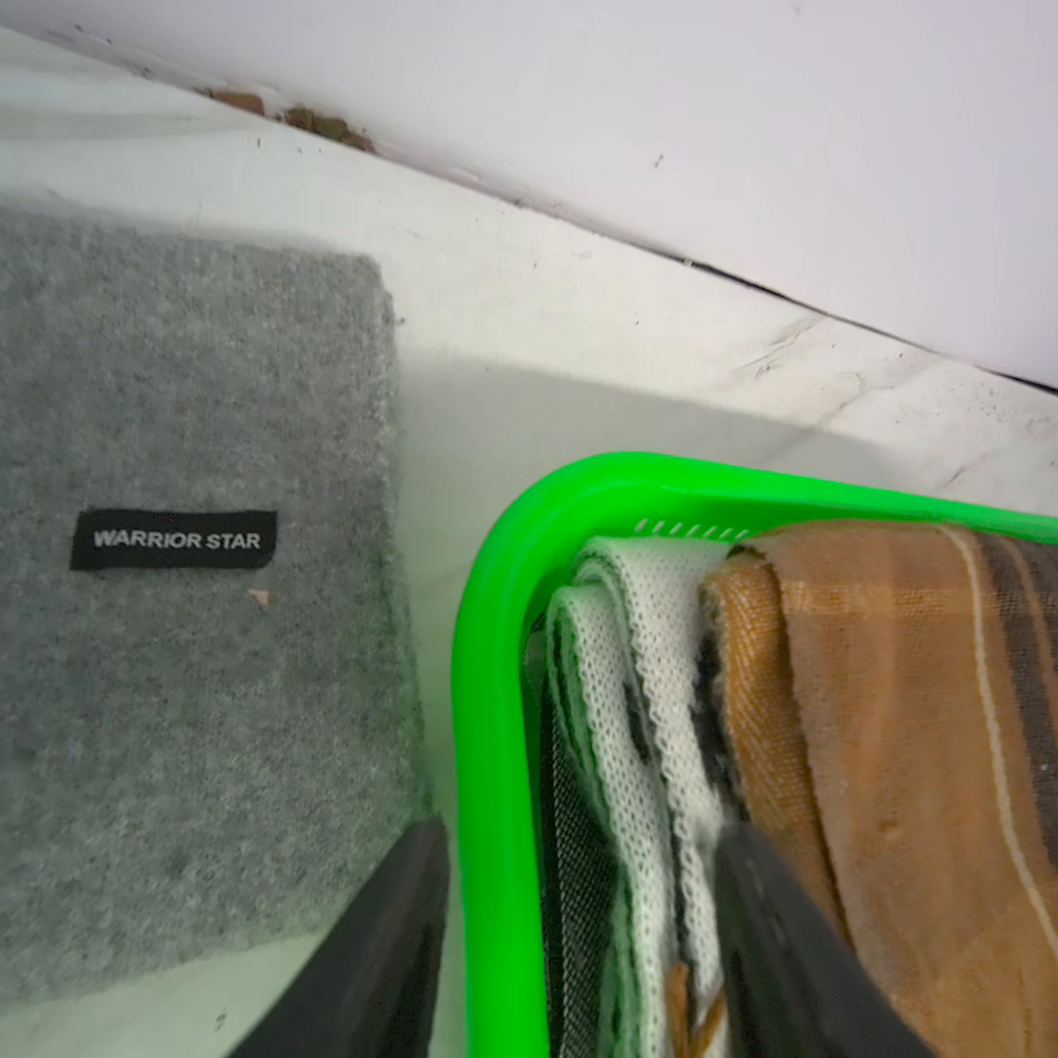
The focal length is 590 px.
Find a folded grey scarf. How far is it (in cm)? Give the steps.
Location: (78, 549)
Opposite edges: (92, 222), (92, 988)
Size in pixels = 988 − 222 = 766 px
Physical size ≈ 21.2 cm
Distance from the camera = focal length × physical size / size in pixels = 590 × 21.2 / 766 = 16.3 cm
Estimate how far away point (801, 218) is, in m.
0.367
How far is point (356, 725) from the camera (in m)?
0.174
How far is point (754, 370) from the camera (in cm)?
38.4
